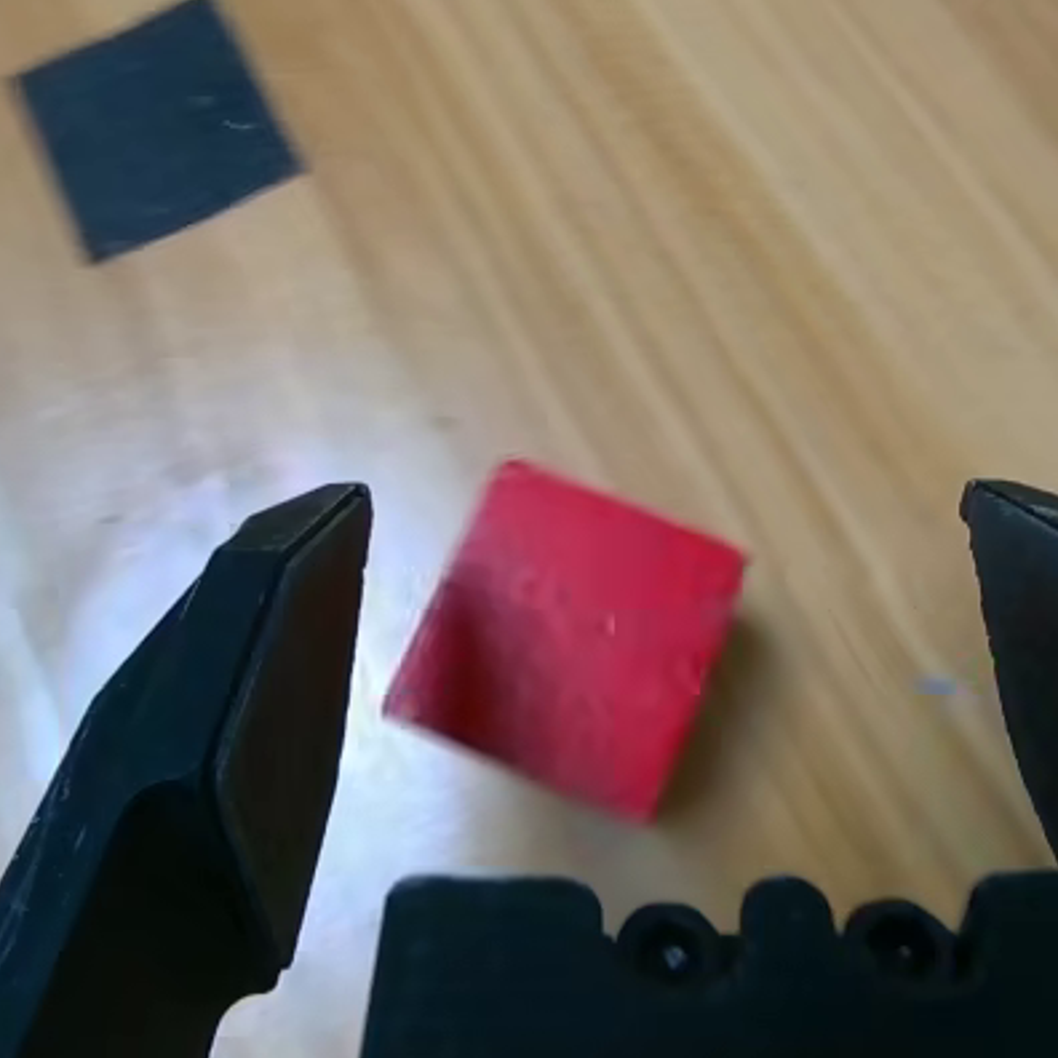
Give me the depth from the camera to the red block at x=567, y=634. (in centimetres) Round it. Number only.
14
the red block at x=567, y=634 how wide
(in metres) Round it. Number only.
0.04
